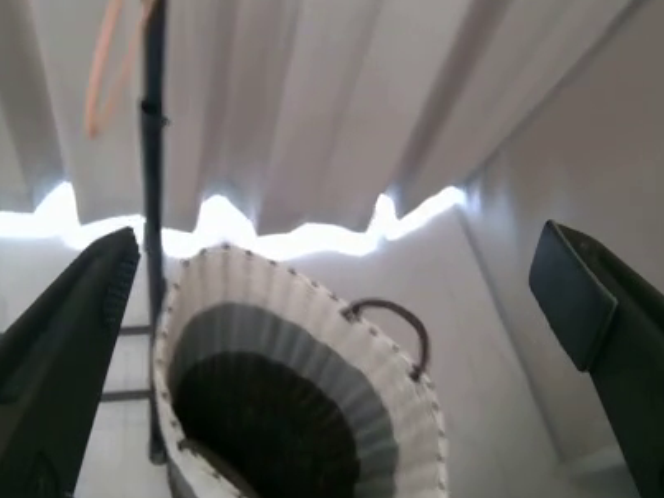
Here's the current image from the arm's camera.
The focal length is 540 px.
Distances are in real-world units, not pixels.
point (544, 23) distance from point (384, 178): 46.8cm
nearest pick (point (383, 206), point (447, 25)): Point (447, 25)
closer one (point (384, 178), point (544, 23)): Point (544, 23)
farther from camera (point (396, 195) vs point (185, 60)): Point (396, 195)
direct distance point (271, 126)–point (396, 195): 48.6cm
